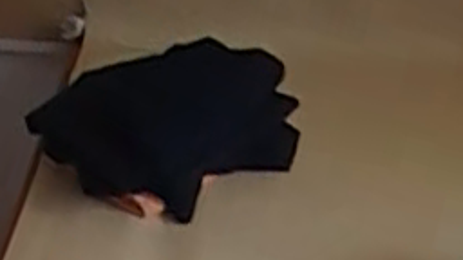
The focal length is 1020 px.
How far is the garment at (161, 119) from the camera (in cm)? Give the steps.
Edge pixels: (27, 129), (298, 129)
Actual size ≈ 33.9 cm
Size in the image = 298 - 27 = 271 px
Depth = focal length * actual size / size in the image = 1020 * 33.9 / 271 = 127.6 cm
